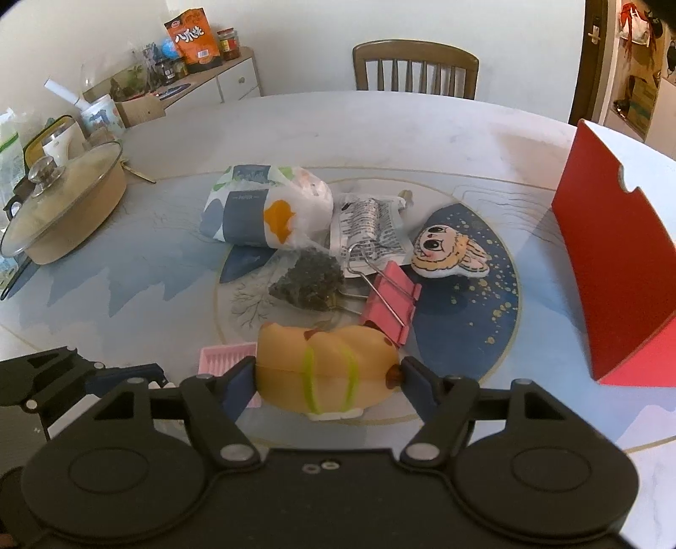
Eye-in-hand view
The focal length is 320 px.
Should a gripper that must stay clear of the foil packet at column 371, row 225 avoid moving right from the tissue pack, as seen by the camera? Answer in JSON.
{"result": "yes"}
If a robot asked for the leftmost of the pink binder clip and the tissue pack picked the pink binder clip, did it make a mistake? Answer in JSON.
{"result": "yes"}
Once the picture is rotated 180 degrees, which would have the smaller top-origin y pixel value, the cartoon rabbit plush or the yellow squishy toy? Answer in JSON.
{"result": "the yellow squishy toy"}
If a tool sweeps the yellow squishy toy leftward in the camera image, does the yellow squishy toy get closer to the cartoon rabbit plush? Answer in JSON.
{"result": "no"}
